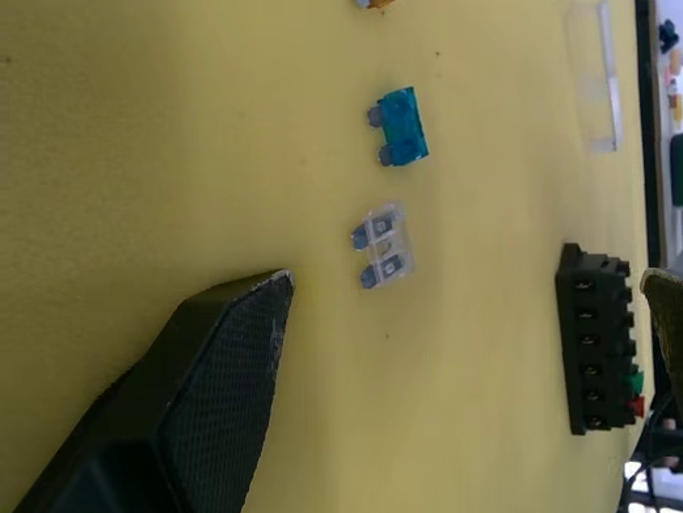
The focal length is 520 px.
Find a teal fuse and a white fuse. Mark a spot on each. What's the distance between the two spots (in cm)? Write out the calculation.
Teal fuse: pixel (397, 126), depth ≈ 12.9 cm
White fuse: pixel (382, 243), depth ≈ 12.2 cm
Offset across the image ≈ 2.9 cm
Depth offset = 12.9 - 12.2 = 0.7 cm
Distance = √(offset across the image² + depth offset²) = √(2.9² + 0.7²) = 3.0 cm
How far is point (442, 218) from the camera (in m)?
0.15
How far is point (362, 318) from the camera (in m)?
0.11
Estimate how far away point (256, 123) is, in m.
0.09
